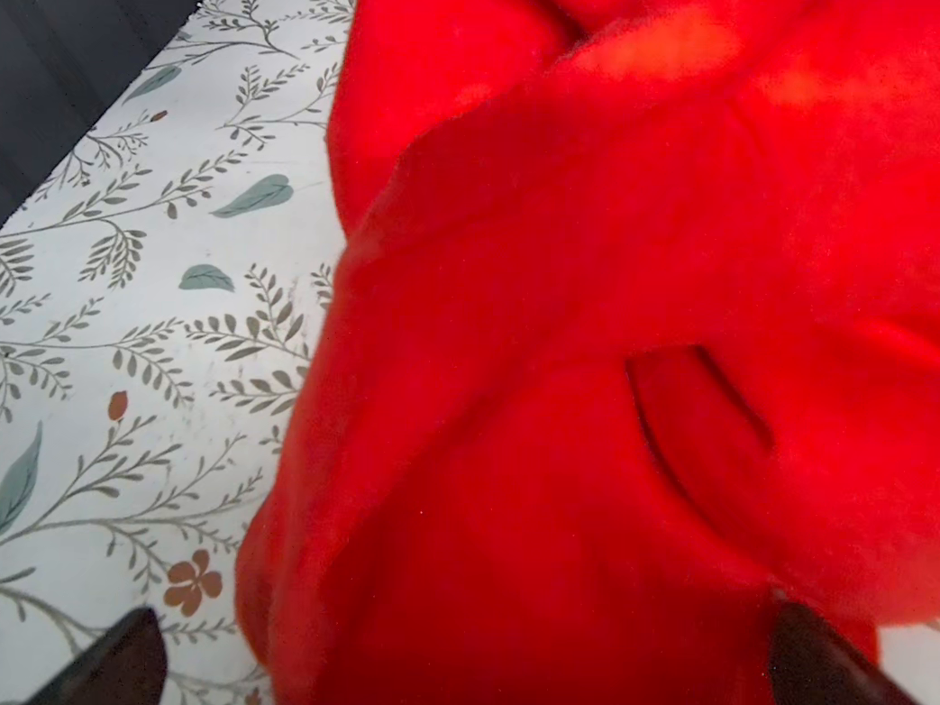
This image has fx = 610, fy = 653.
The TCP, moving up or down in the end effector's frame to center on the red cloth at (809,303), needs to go 2.0 inches up.
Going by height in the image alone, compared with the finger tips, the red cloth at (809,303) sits higher.
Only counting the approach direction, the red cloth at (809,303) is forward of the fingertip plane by 0.3 inches.
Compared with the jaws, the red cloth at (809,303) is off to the right.
